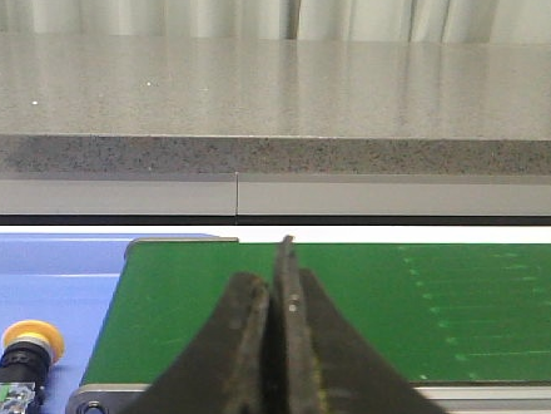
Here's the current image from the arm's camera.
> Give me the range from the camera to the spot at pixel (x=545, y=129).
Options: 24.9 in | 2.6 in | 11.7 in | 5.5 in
24.9 in
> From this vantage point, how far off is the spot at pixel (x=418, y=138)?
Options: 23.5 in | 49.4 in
23.5 in
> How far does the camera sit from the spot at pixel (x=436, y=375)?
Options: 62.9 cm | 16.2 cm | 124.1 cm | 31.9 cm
31.9 cm
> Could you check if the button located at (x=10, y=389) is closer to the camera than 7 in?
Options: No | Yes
No
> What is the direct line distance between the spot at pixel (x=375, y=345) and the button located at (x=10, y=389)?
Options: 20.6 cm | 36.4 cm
20.6 cm
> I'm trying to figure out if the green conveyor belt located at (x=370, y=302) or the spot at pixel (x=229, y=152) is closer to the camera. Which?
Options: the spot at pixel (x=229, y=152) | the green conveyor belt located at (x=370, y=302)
the green conveyor belt located at (x=370, y=302)
